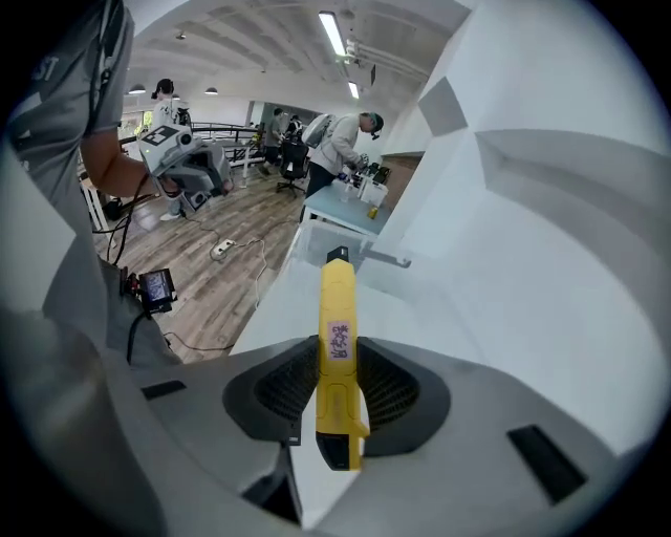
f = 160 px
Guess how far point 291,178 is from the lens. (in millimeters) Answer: 2732 millimeters
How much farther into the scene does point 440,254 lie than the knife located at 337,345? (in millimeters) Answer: 501 millimeters
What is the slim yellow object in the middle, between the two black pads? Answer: It looks like a yellow utility knife.
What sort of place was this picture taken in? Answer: It was taken indoors in a bright, white-walled workspace where several people are standing around.
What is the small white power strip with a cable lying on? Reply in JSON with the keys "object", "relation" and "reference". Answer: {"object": "white power strip", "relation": "on", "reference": "wood-look floor"}
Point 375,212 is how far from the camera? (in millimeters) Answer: 1266 millimeters
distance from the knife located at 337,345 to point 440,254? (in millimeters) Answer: 677 millimeters
